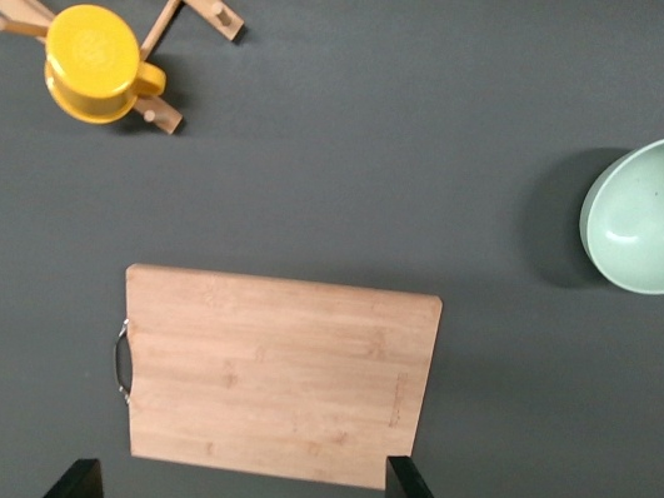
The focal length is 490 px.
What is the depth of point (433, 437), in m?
0.555
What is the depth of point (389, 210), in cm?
47.9
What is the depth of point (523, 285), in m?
0.490
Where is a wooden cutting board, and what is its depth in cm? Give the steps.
Pixel: (285, 378)
Endpoints: (131, 360), (423, 394)
Span in the image = sqrt((423 - 131)^2 + (394 - 360)^2) = 294 px
Real span: about 32.7 cm
Distance = focal length * real span / span in the image = 490 * 32.7 / 294 = 54.5 cm
